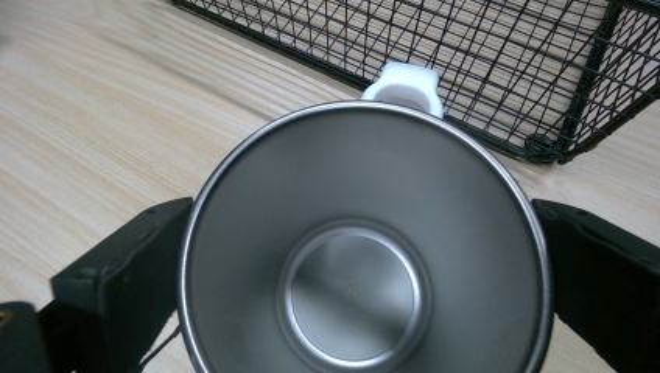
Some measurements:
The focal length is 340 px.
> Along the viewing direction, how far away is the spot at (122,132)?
22 centimetres
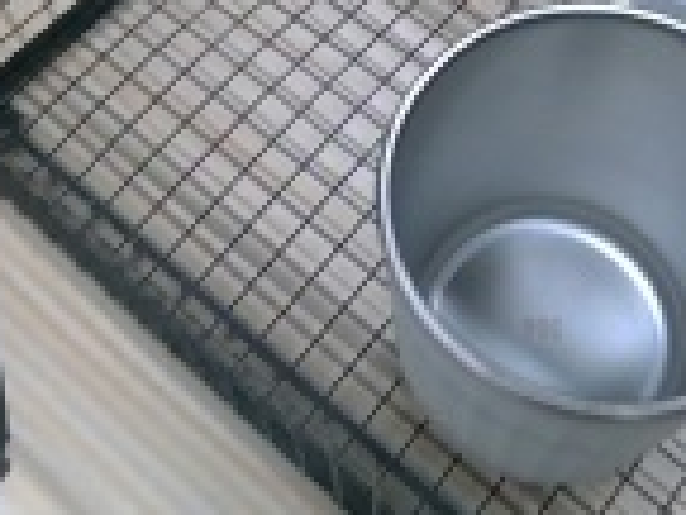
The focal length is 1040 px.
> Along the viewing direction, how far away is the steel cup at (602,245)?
29 centimetres
